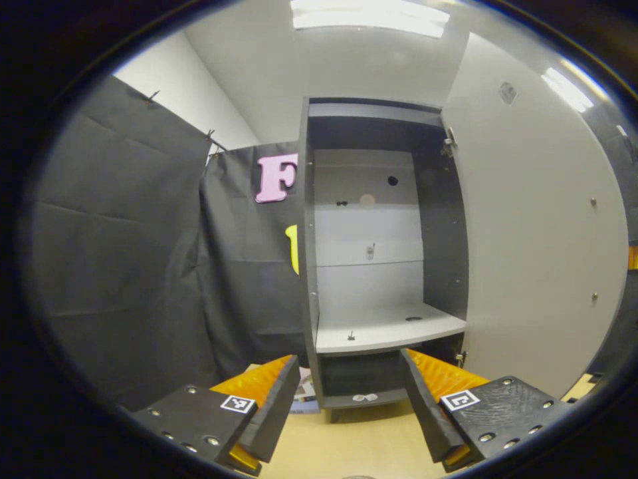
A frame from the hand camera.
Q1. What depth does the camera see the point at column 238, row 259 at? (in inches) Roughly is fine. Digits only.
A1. 39

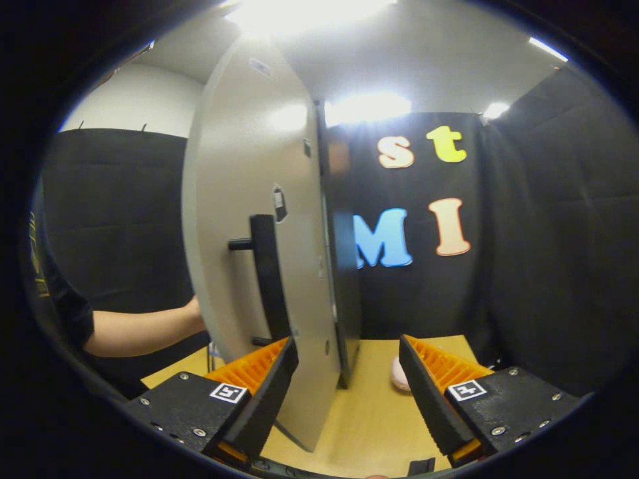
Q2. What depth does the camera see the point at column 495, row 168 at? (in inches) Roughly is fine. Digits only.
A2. 30

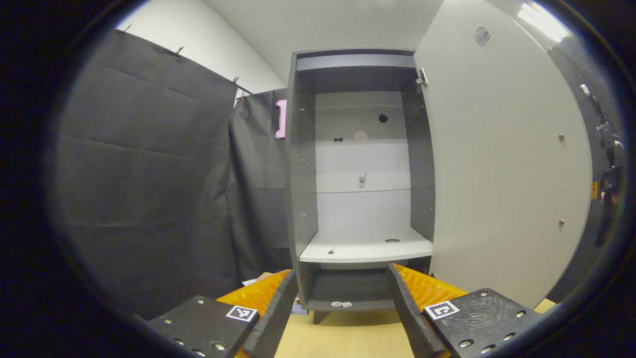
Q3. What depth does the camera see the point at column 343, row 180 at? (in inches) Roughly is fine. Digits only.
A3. 28

